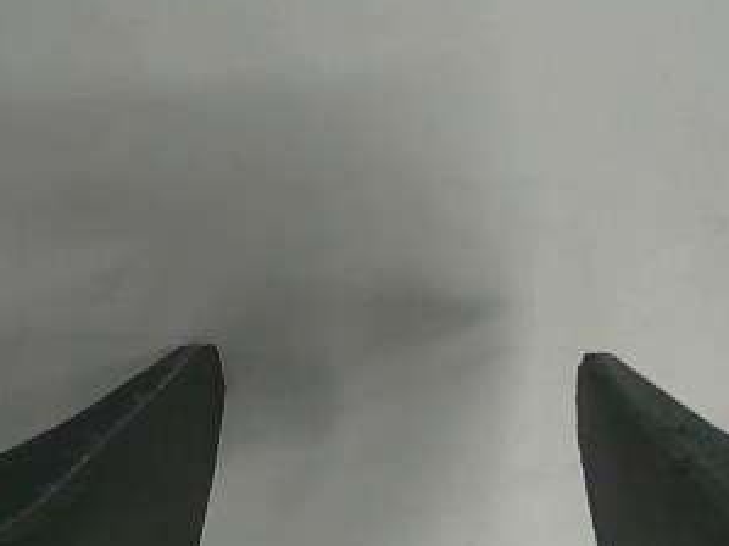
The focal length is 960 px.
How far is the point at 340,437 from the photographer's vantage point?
165 millimetres

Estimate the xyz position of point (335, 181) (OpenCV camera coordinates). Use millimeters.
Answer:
(-4, -14, 146)

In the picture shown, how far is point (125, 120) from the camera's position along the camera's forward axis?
132mm

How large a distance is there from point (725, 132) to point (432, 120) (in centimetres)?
5.8

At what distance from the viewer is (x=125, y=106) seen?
0.131 metres

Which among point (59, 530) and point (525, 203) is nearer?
point (59, 530)

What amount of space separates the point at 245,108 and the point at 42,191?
0.098ft

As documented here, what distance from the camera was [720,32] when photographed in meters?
0.159

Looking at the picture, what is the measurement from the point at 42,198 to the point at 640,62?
96 mm

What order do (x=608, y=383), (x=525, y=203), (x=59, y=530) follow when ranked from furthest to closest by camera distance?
(x=525, y=203)
(x=608, y=383)
(x=59, y=530)

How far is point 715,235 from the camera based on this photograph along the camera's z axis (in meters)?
0.176

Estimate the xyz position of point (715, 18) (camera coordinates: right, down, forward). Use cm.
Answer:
(5.9, -4.3, 15.8)

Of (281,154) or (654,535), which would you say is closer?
(654,535)

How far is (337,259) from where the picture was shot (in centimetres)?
15.1

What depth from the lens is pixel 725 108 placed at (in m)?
0.166

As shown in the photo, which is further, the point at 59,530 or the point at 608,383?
the point at 608,383

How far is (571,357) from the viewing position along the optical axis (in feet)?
0.576

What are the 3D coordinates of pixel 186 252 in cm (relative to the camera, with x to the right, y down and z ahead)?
(-2.6, -0.3, 14.2)

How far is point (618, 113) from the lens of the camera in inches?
6.24

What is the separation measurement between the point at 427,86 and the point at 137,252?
0.163ft

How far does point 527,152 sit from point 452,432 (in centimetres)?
5.3

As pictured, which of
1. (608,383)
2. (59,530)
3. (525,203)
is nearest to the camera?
(59,530)

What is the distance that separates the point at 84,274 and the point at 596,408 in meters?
0.076
